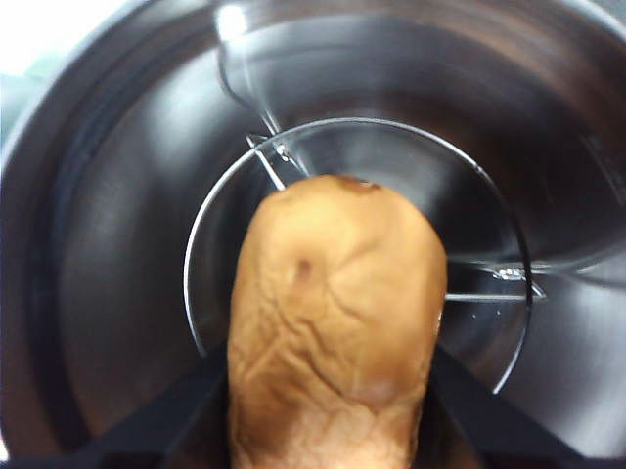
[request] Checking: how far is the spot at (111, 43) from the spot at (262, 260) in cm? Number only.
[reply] 8.0
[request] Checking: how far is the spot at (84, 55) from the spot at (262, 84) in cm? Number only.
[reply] 6.5
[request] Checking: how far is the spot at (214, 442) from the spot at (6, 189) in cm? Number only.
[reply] 9.5
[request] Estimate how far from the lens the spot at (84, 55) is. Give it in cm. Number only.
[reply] 12.0
